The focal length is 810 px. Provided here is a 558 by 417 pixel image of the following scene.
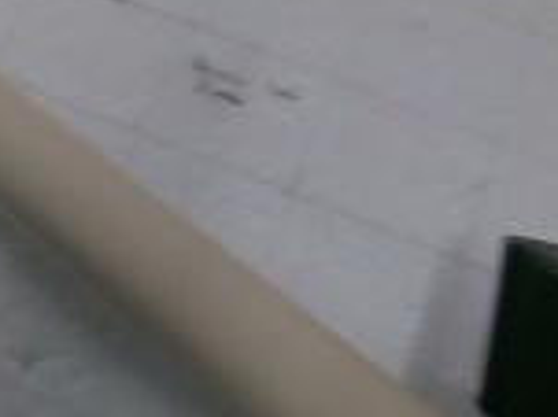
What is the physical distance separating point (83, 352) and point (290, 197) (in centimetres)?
3.6

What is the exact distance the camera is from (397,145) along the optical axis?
12.0cm

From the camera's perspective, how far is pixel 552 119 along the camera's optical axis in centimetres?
12.6

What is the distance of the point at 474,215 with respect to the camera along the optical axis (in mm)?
117

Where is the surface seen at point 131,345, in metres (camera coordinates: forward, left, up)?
(0.101, 0.019, -0.018)

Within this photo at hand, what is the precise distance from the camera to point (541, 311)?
0.288 feet

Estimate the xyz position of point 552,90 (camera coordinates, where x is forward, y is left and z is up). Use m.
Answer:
(0.128, -0.039, 0.017)

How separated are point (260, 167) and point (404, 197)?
0.020 m

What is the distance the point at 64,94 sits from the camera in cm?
11.3

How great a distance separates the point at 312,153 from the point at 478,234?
0.082 ft

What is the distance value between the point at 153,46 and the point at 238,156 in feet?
0.071

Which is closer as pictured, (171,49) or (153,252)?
(153,252)

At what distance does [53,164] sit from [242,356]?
0.110 feet

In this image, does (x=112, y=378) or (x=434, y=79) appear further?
(x=434, y=79)

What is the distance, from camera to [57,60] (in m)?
0.115

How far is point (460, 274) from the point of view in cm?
11.3

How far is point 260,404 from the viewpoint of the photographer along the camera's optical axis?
0.311 feet

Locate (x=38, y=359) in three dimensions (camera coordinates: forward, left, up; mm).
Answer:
(98, 30, -19)

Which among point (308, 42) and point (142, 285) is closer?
point (142, 285)

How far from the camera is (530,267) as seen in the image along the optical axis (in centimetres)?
9.0
